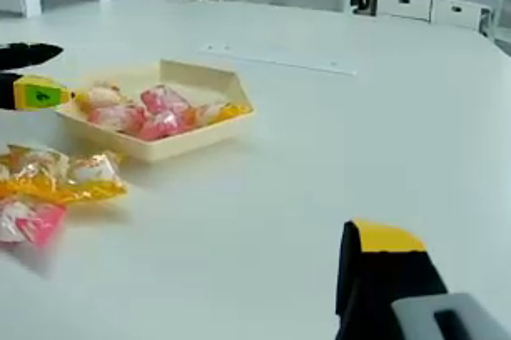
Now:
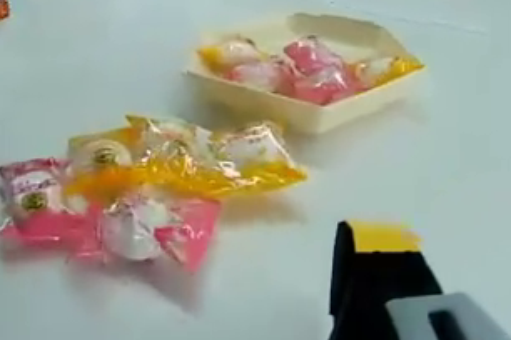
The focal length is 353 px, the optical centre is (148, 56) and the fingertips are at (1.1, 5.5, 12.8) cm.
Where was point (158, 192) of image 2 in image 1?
[25, 198]
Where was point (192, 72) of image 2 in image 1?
[60, 113]
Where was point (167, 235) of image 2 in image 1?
[23, 224]
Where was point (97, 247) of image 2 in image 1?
out of view
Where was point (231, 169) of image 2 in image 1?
[75, 185]
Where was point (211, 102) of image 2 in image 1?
[75, 135]
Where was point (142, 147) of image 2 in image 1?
[17, 168]
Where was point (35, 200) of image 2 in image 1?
out of view
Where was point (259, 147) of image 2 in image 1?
[97, 170]
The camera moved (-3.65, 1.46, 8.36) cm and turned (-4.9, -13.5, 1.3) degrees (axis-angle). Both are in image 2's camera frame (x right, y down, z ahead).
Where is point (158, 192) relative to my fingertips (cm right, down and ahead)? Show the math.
Same point in image 1: (25, 198)
Lens distortion: too large to triangulate
Estimated depth ≈ 17.3 cm
Right of the camera ≈ 0.5 cm
Down from the camera ≈ 7.0 cm
Offset = (right, down, depth) - fingertips = (0.5, 7.0, 17.3) - (1.1, 5.5, 12.8) = (-0.6, 1.5, 4.5) cm
Between the fingers? no
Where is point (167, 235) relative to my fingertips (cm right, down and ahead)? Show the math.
Same point in image 1: (23, 224)
Lens distortion: too large to triangulate
Estimated depth ≈ 13.9 cm
Right of the camera ≈ 0.8 cm
Down from the camera ≈ 7.8 cm
Offset = (right, down, depth) - fingertips = (0.8, 7.8, 13.9) - (1.1, 5.5, 12.8) = (-0.3, 2.3, 1.1) cm
Between the fingers? no
